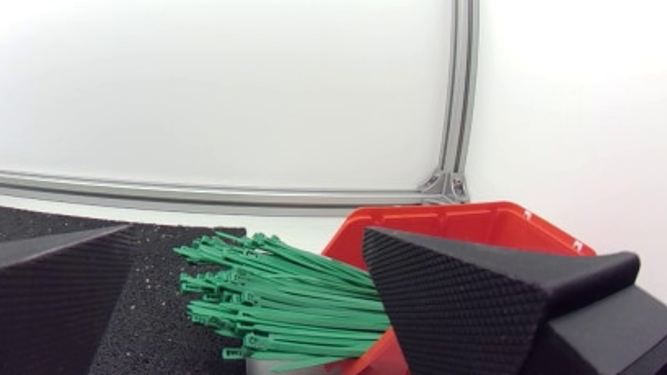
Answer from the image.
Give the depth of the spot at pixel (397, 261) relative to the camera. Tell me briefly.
The spot at pixel (397, 261) sits about 0.092 m away.

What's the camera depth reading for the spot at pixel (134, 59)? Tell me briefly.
It's about 0.521 m away.

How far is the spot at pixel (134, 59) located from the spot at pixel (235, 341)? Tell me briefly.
~0.478 m

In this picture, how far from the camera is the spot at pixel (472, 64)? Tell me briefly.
Around 0.607 m.

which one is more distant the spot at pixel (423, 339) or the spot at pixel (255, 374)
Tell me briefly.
Looks like the spot at pixel (255, 374).

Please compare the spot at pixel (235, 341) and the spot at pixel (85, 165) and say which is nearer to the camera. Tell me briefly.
It looks like the spot at pixel (235, 341) is nearer.

